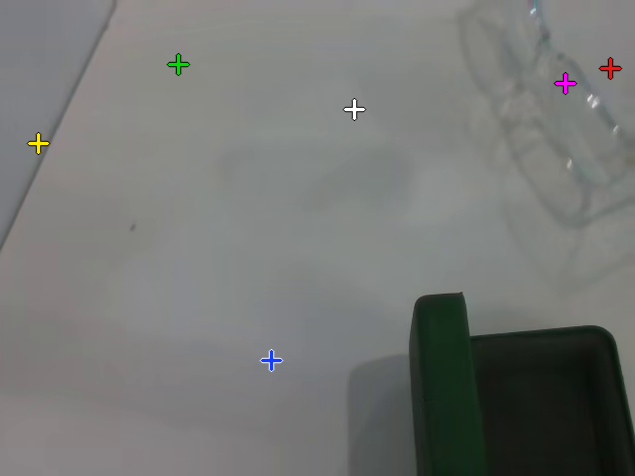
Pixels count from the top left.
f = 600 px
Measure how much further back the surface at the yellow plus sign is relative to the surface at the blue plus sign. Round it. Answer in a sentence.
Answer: My estimate is 6 centimetres.
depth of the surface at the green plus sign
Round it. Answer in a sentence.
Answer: That's 36 centimetres.
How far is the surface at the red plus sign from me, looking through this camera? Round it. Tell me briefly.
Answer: Somewhere near 32 centimetres.
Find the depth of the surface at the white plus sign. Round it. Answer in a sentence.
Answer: Its depth is about 33 centimetres.
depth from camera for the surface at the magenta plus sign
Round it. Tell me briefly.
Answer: 32 centimetres from the camera.
